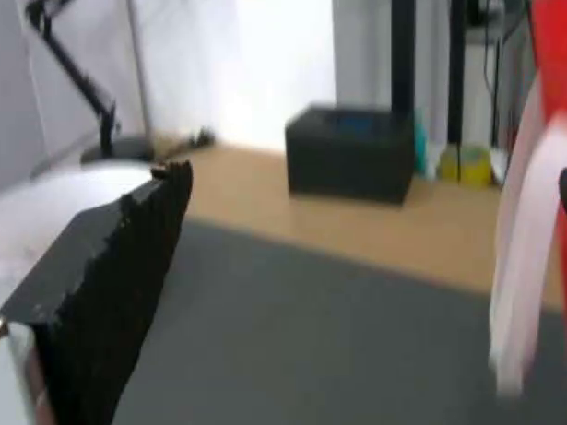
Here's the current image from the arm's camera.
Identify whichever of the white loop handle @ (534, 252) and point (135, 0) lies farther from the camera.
point (135, 0)
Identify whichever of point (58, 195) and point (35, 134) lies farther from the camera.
point (35, 134)
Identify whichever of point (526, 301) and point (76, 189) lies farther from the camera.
point (76, 189)
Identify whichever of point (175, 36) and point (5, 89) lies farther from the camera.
point (5, 89)
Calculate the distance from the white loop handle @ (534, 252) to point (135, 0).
112 cm
